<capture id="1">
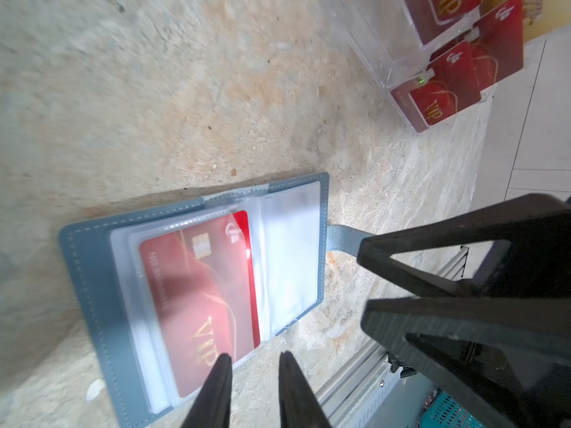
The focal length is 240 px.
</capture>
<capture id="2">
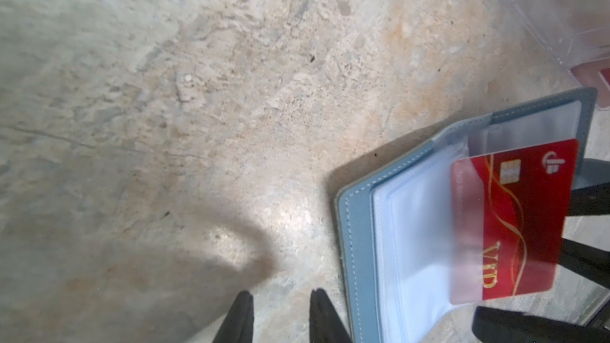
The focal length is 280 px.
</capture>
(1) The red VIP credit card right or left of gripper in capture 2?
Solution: right
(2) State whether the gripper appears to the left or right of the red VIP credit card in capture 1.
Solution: right
